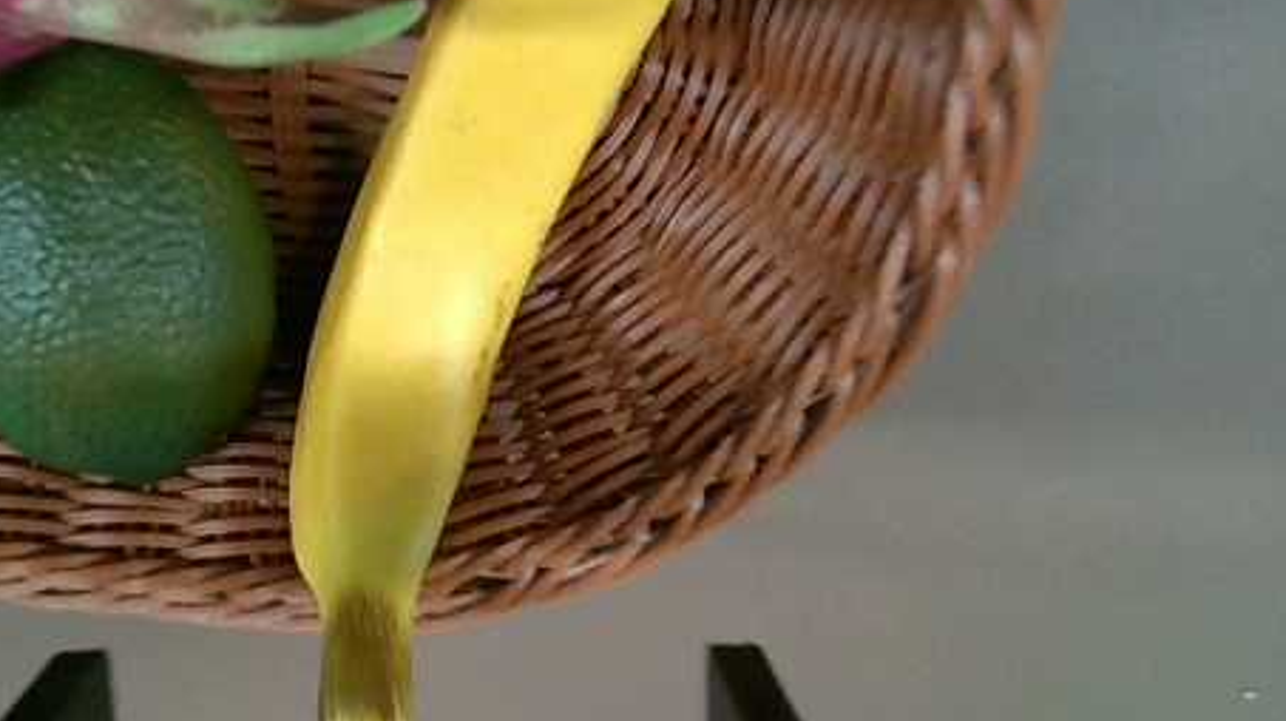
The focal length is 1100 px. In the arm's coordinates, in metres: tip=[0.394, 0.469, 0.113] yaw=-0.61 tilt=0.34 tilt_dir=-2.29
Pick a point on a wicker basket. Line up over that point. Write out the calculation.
Wicker basket: at (847, 217)
Where the gripper would land: (430, 503)
Offset right in the image: about 0.074 m
Offset up in the image: about 0.049 m
Image right, in the arm's axes = (cos(yaw), sin(yaw)) = (cos(-0.61), sin(-0.61)) = (0.820, -0.573)
Image up, in the arm's axes = (-sin(yaw), cos(yaw)) = (0.573, 0.820)
Move = offset right * image right + offset up * image up = 0.074 * (0.820, -0.573) + 0.049 * (0.573, 0.820) = (0.089, -0.002) m
Goal = tip + move = (0.394, 0.469) + (0.089, -0.002) = (0.483, 0.467) m
Length of the move = sqrt(0.089^2 + (-0.002)^2) = 0.089 m
Lined up to begin with (within 0.02 m)? 0.089 >= 0.02, so no
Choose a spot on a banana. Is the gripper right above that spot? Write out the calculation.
Banana: at (506, 134)
Where the gripper would land: (430, 503)
Offset right in the image: about 0.014 m
Offset up in the image: about 0.066 m
Image right, in the arm's axes = (cos(yaw), sin(yaw)) = (cos(-0.61), sin(-0.61)) = (0.820, -0.573)
Image up, in the arm's axes = (-sin(yaw), cos(yaw)) = (0.573, 0.820)
Move = offset right * image right + offset up * image up = 0.014 * (0.820, -0.573) + 0.066 * (0.573, 0.820) = (0.049, 0.046) m
Goal = tip + move = (0.394, 0.469) + (0.049, 0.046) = (0.443, 0.515) m
Length of the move = sqrt(0.049^2 + 0.046^2) = 0.067 m
Lined up (within 0.02 m)? 0.067 >= 0.02, so no
